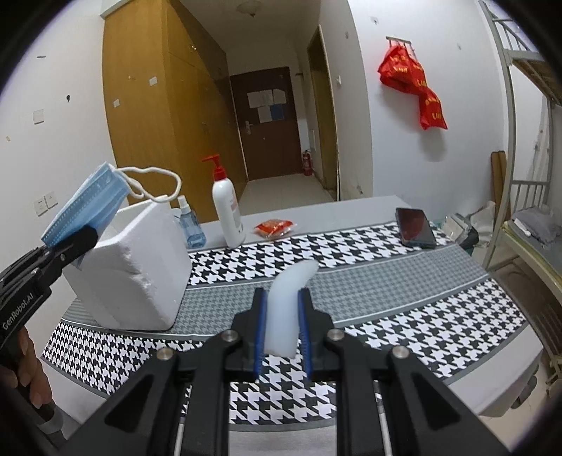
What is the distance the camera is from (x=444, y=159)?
120.2cm

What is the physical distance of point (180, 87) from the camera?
4.007ft

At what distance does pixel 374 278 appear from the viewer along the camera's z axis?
1.046ft

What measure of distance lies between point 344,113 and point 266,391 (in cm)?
187.7

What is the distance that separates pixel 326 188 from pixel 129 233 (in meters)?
2.944

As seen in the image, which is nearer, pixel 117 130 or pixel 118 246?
pixel 118 246

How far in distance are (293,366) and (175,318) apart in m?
0.199

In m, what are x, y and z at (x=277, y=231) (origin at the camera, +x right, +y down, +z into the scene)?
(-0.008, -0.015, 0.462)

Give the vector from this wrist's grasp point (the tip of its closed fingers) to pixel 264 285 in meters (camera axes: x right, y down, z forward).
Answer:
(-0.030, 0.040, 0.220)

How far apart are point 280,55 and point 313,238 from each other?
3953 millimetres

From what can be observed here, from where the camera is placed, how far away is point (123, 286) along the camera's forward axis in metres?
0.227

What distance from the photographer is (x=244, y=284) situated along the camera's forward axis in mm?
357

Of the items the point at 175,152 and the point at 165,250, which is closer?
the point at 165,250

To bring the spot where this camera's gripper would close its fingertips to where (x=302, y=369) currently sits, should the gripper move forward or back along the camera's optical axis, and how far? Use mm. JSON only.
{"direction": "forward", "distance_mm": 82}

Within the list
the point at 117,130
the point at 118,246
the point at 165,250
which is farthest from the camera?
the point at 117,130

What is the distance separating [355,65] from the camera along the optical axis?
39.95 inches

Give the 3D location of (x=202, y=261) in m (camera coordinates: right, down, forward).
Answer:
(-0.168, 0.049, 0.436)

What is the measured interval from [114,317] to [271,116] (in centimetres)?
386.0

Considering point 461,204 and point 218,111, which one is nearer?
point 461,204

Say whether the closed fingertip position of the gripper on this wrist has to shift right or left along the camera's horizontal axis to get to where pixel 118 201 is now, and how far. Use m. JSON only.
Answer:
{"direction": "left", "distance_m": 0.128}

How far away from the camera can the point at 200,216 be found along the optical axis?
1.607 metres

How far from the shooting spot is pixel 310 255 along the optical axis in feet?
1.311

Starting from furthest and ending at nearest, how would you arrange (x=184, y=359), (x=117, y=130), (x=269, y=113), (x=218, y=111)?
(x=269, y=113) → (x=218, y=111) → (x=117, y=130) → (x=184, y=359)

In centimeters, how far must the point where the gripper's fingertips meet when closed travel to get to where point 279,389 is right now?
14.3

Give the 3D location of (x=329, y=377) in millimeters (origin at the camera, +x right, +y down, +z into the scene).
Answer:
(18, 51, 66)

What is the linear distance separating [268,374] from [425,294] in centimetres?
25.0

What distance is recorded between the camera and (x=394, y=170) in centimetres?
126.9
